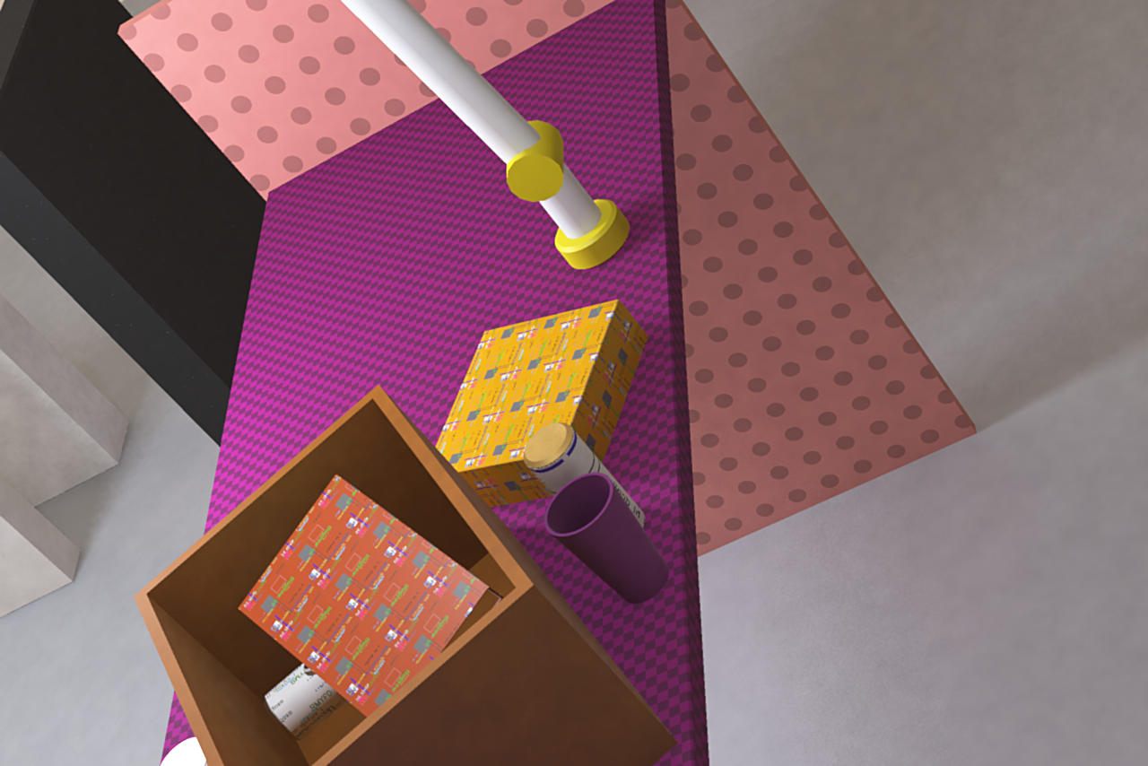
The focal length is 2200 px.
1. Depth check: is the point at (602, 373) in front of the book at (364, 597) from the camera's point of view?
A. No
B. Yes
A. No
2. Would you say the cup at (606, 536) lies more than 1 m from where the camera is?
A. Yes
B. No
A. Yes
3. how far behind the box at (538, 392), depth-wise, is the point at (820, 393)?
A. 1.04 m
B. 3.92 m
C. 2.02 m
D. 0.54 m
A. 1.04 m
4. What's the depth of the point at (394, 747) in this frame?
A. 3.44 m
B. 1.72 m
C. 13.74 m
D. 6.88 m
B. 1.72 m
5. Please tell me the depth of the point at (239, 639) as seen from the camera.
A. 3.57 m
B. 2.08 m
B. 2.08 m
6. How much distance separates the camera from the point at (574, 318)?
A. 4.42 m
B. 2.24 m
B. 2.24 m
